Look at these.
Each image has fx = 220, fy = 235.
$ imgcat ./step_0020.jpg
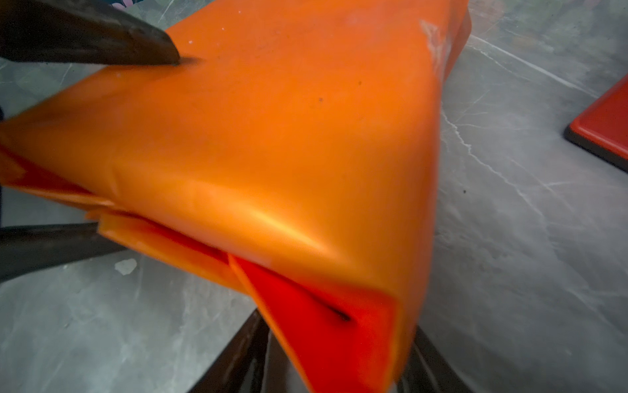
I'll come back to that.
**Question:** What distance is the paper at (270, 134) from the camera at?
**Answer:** The camera is 71 millimetres from the paper at (270, 134).

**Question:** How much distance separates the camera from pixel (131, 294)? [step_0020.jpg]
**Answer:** Its depth is about 124 millimetres.

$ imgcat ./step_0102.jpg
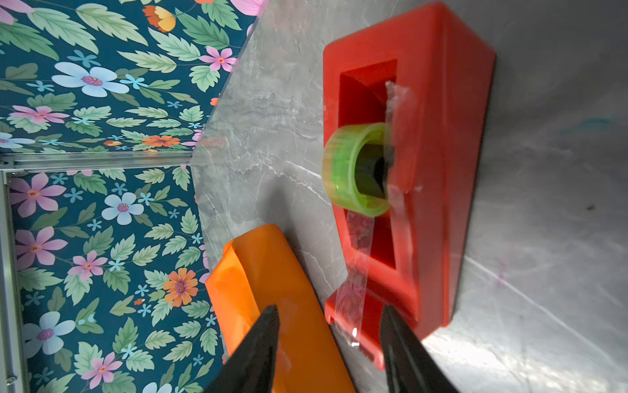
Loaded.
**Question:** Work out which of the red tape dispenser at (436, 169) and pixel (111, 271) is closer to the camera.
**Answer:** The red tape dispenser at (436, 169).

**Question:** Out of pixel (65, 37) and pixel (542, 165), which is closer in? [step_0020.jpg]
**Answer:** The closer one is pixel (65, 37).

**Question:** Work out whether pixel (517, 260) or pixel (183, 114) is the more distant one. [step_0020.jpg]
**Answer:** Pixel (517, 260) is further away.

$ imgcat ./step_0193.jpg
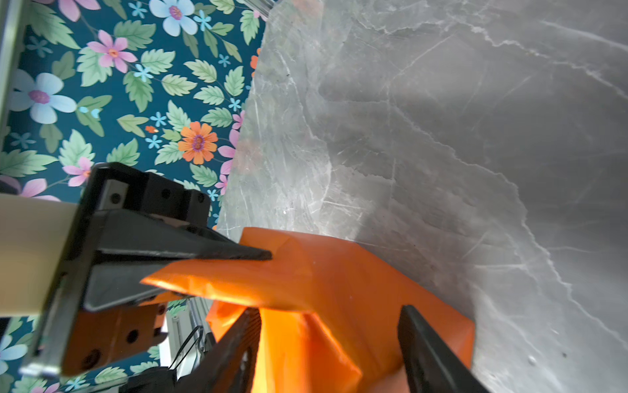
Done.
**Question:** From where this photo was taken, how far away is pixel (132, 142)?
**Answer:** 547 millimetres.

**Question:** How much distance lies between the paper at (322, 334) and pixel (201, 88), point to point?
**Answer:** roughly 665 millimetres

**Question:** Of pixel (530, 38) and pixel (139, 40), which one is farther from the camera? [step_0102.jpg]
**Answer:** It's pixel (139, 40).

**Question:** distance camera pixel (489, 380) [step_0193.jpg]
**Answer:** 148 millimetres.

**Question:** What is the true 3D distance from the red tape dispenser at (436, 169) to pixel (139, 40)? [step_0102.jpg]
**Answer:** About 440 millimetres, straight-line.

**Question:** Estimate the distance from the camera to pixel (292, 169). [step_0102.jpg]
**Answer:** It's 266 millimetres away.

